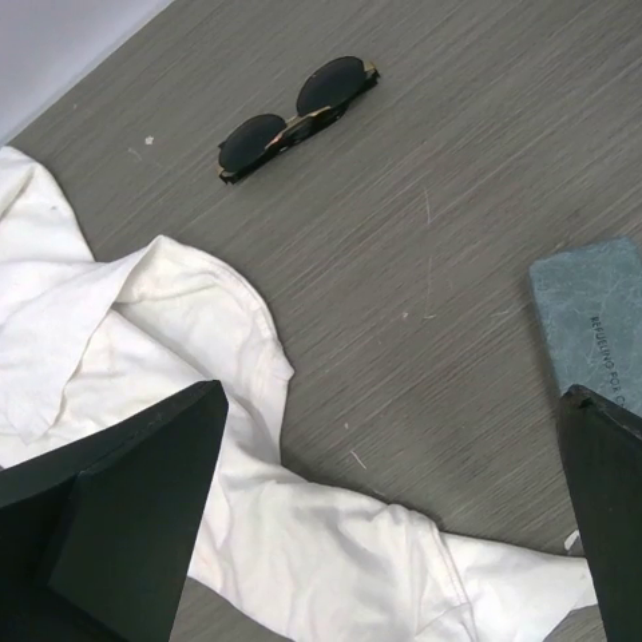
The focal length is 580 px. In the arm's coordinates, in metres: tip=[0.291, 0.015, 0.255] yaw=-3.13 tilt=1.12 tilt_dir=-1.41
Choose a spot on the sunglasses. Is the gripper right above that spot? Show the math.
Sunglasses: at (296, 119)
Spot straight below the gripper: (498, 435)
Gap right in the picture ≈ -0.134 m
Gap up in the picture ≈ 0.231 m
Picture right, in the arm's axes = (cos(yaw), sin(yaw)) = (cos(-3.13), sin(-3.13)) = (-1.000, -0.012)
Picture up, in the arm's axes = (-sin(yaw), cos(yaw)) = (0.012, -1.000)
Move = gap right × picture right + gap up × picture up = -0.134 × (-1.000, -0.012) + 0.231 × (0.012, -1.000) = (0.137, -0.229) m
Target = tip + move = (0.291, 0.015) + (0.137, -0.229) = (0.428, -0.214) m
Distance to move = √(0.137² + (-0.229)²) = 0.267 m
Lined up (within 0.02 m)? 0.267 ≥ 0.02, so no
